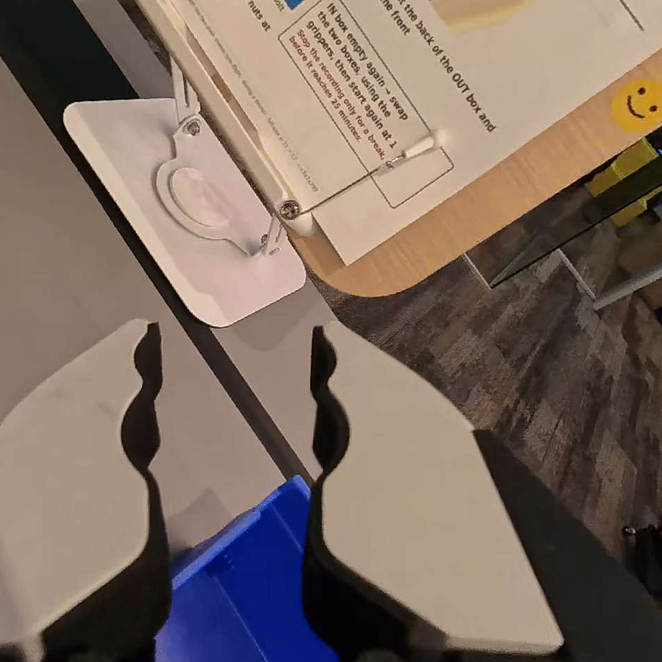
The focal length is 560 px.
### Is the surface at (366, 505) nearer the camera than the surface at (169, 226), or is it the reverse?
That's the surface at (366, 505).

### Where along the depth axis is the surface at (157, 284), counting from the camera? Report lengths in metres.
Depth: 0.43 metres.

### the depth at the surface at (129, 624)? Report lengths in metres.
Estimated at 0.07 metres.

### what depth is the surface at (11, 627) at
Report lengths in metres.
0.06 metres.

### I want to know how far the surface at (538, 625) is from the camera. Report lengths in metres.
The camera is 0.07 metres from the surface at (538, 625).

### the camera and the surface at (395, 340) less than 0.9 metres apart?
no

